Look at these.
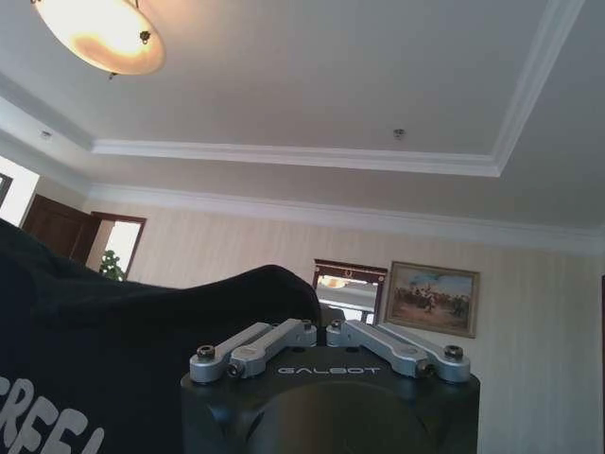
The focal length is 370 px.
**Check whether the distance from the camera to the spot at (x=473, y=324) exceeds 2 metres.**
yep

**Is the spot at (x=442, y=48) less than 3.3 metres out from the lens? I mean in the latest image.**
yep

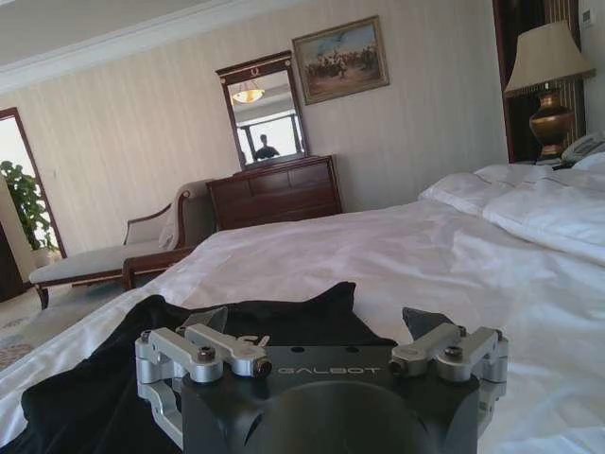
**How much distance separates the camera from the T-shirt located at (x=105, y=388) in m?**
0.57

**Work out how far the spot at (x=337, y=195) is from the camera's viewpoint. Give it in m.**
3.23

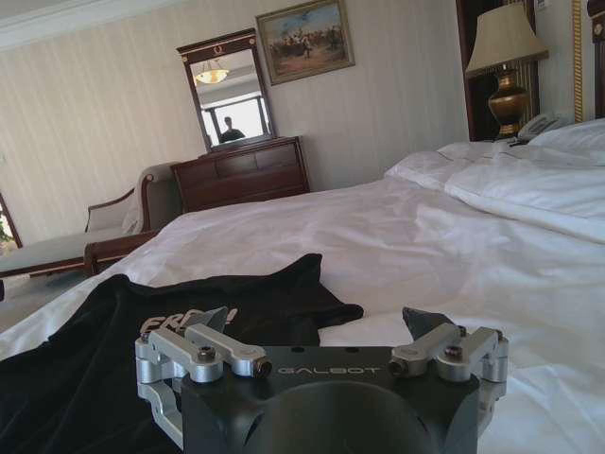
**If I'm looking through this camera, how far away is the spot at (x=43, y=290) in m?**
3.47

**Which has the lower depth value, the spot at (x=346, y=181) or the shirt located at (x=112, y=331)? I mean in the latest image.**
shirt located at (x=112, y=331)

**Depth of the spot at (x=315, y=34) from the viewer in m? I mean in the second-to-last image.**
3.41

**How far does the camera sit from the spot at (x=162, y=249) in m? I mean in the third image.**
1.22

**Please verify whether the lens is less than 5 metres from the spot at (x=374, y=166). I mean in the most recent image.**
yep

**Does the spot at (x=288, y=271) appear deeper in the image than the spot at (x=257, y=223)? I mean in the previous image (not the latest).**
nope

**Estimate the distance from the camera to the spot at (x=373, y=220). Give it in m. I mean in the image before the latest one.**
1.42

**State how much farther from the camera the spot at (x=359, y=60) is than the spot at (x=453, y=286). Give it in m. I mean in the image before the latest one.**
2.68

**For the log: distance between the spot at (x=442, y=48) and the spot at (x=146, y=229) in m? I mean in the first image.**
3.97

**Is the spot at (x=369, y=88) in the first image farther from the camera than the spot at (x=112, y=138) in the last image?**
nope

